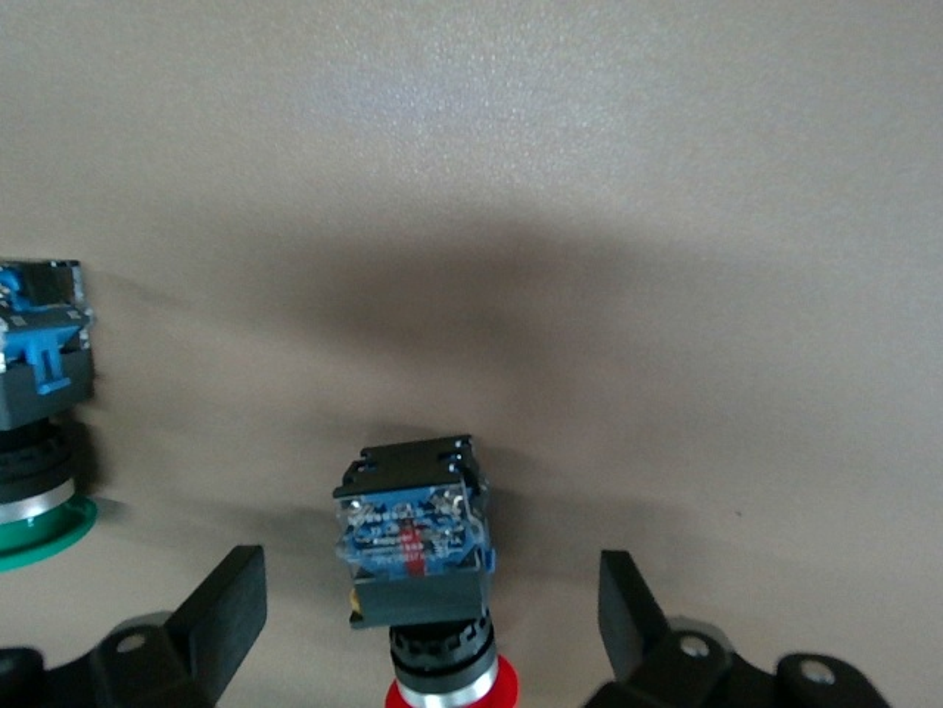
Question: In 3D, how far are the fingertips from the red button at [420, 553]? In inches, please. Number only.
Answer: 1.1

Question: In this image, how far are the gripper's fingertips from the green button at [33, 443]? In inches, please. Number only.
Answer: 4.4

